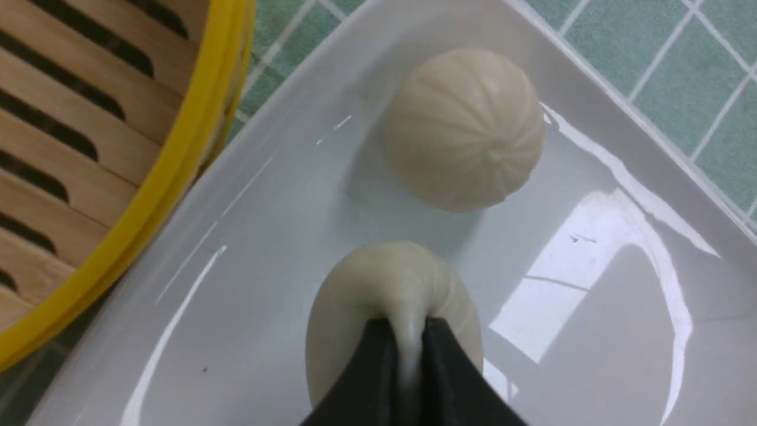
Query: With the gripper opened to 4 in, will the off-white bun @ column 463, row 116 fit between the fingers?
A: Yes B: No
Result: A
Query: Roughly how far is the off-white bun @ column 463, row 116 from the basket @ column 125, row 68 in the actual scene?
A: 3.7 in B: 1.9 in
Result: A
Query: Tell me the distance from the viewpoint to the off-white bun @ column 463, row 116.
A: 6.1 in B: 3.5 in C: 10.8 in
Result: A
